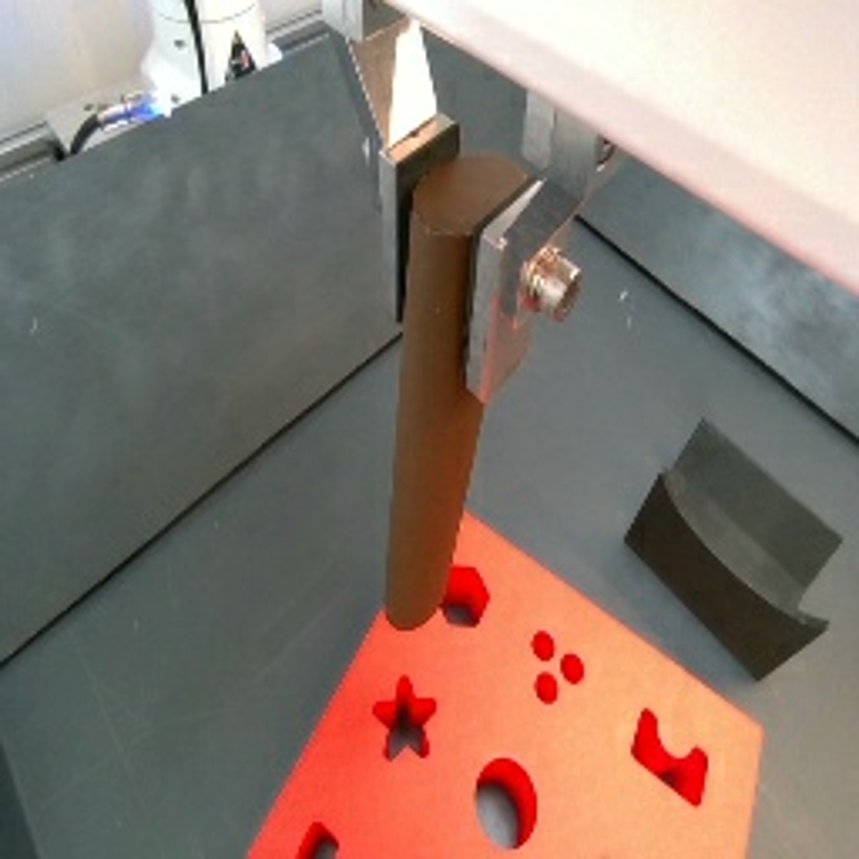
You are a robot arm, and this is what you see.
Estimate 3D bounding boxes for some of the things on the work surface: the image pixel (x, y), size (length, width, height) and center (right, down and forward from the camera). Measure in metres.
- black curved block: [743, 555], [0.118, 0.108, 0.064], [0.237, 0.060, 0.406] m

